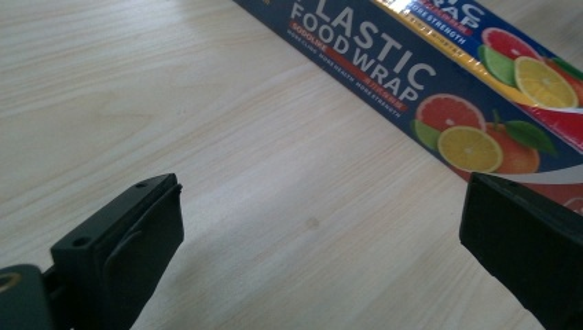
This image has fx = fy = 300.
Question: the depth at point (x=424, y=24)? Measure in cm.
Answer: 13.3 centimeters

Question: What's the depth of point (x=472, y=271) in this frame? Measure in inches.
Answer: 5.7 inches

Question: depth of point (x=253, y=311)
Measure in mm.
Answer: 119 millimeters

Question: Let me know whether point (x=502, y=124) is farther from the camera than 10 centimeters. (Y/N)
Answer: Y

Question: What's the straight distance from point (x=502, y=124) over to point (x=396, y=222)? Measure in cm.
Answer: 6.5 centimeters

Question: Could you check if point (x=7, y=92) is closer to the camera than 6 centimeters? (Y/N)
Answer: N

